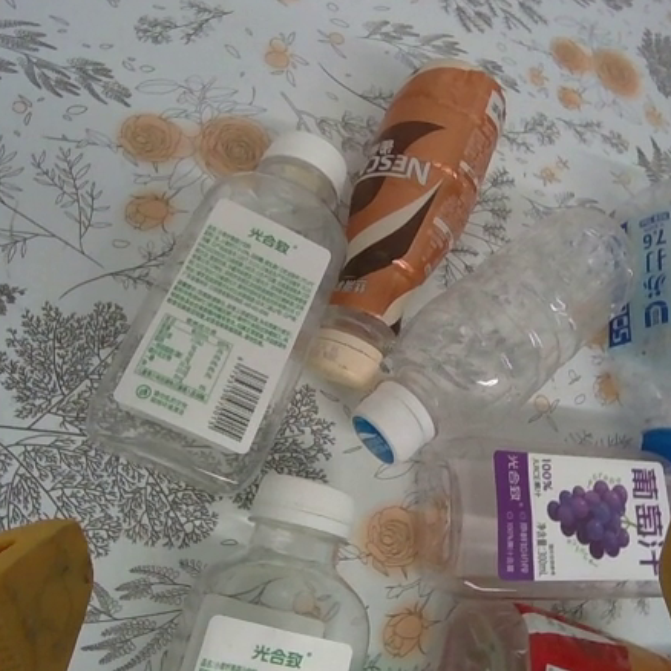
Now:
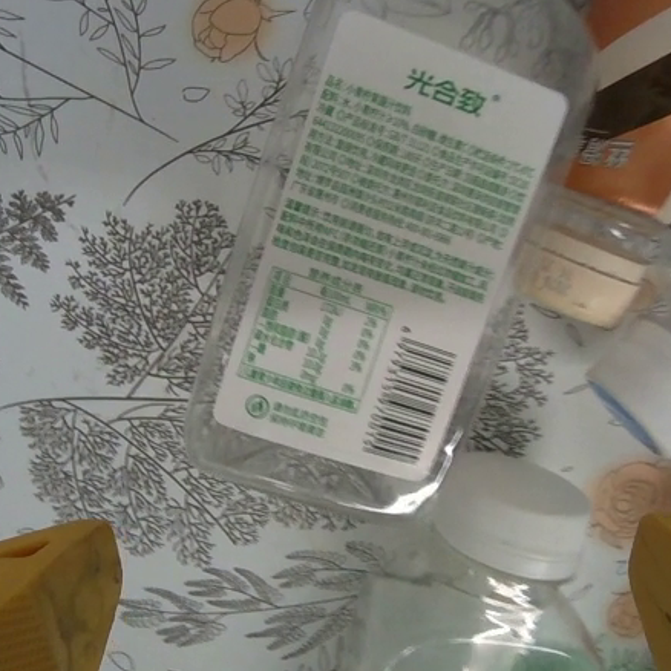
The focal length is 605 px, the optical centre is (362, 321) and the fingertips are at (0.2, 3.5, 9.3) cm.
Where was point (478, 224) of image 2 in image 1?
[284, 307]
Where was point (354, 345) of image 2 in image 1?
[208, 363]
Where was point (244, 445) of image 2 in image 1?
[130, 419]
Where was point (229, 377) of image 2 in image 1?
[128, 372]
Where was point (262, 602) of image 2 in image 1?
[102, 614]
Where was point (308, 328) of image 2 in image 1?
[182, 350]
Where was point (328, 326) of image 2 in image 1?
[193, 350]
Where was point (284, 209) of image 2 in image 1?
[176, 284]
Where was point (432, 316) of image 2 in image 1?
[256, 353]
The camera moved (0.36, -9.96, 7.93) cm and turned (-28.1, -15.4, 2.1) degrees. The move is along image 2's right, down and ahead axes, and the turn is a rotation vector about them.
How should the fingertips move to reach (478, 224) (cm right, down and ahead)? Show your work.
In image 1: (284, 307)
Lens distortion: small
Without the rotation = (284, 307) rotated by (28.1, 15.4, -2.1) degrees = (445, -22)
Disparity in y = -22 - 224 = -246 px
Pixels from centre = -22 - 321 = -343 px
Depth = (focal length * move down - pixels from centre * move ahead) / disparity = (605 * (-9.96) - (-343) * 7.93) / (-246) = (-6025.8 - (-2719.99)) / (-246) = -3305.81 / (-246) = 13.4 cm
Right of the camera = (x - centre x) * depth / focal length = (478 - 362) * 13.4 / 605 = 2.6 cm
Down from the camera = (y - centre y) * depth / focal length = (224 - 321) * 13.4 / 605 = -2.1 cm
From the fingertips = (right, down, depth) - fingertips = (2.6, -2.1, 13.4) - (0.2, 3.5, 9.3) = (2.4, -5.6, 4.1) cm
Would closing now pinch that exact spot? no
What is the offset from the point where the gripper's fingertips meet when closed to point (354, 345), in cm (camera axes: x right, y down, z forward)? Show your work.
In image 1: (208, 363)
Lens distortion: small
Without the rotation = (208, 363) rotated by (28.1, 15.4, -2.1) degrees = (367, 55)
Disparity in y = 55 - 345 = -290 px
Pixels from centre = 55 - 321 = -266 px
Depth = (focal length * move down - pixels from centre * move ahead) / disparity = (605 * (-9.96) - (-266) * 7.93) / (-290) = (-6025.8 - (-2109.38)) / (-290) = -3916.42 / (-290) = 13.5 cm
Right of the camera = (x - centre x) * depth / focal length = (354 - 362) * 13.5 / 605 = -0.2 cm
Down from the camera = (y - centre y) * depth / focal length = (345 - 321) * 13.5 / 605 = 0.5 cm
From the fingertips = (right, down, depth) - fingertips = (-0.2, 0.5, 13.5) - (0.2, 3.5, 9.3) = (-0.4, -3.0, 4.2) cm
Would closing now pinch that exact spot? no
